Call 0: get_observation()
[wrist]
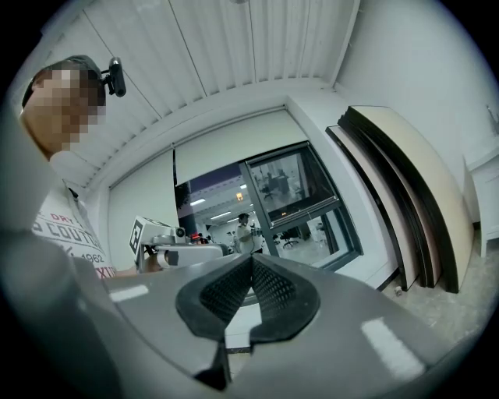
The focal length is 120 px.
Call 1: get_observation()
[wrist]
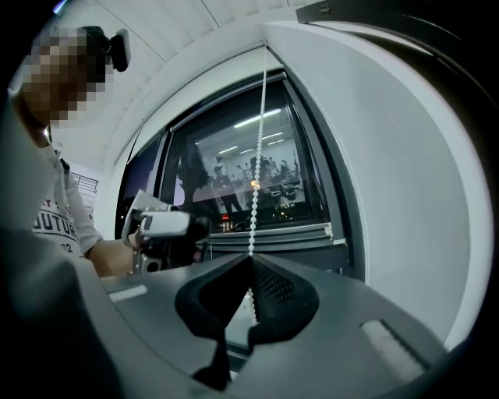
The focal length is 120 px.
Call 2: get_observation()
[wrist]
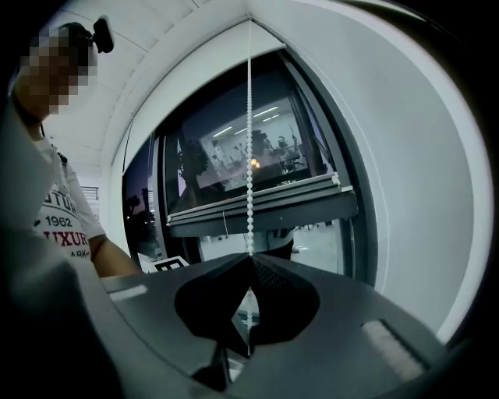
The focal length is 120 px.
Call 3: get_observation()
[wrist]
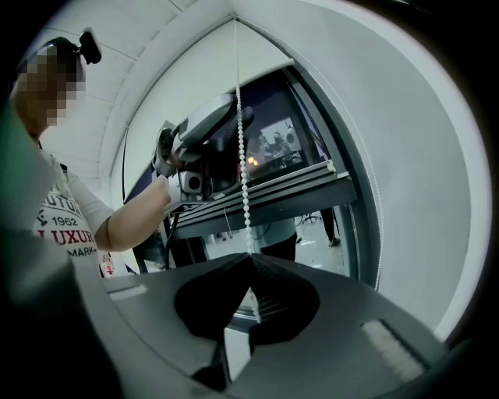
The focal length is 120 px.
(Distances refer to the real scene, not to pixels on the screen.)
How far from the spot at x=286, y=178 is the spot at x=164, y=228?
0.68 meters.
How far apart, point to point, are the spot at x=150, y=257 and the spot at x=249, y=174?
2.00 meters.
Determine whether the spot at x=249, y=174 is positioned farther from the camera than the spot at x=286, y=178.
Yep.
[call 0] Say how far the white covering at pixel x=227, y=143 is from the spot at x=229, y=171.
0.36 meters.
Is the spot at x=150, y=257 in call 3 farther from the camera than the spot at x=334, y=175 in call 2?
Yep.
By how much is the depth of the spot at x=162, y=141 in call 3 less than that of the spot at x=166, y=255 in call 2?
0.40 meters.
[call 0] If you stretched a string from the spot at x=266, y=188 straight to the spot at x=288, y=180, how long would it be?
0.26 meters.
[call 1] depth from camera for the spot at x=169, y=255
0.16 meters.
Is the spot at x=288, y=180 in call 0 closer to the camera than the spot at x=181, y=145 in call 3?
Nope.
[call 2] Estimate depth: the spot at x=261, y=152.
0.40 meters.
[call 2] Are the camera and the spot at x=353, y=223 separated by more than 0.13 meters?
Yep.
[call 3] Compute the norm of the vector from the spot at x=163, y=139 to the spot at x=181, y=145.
0.05 meters.
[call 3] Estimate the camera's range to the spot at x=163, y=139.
0.14 meters.
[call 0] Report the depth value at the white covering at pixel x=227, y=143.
1.33 meters.
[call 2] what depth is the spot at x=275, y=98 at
0.37 meters.
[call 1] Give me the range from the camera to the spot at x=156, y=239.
0.12 meters.
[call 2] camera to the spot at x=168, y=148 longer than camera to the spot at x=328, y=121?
Yep.
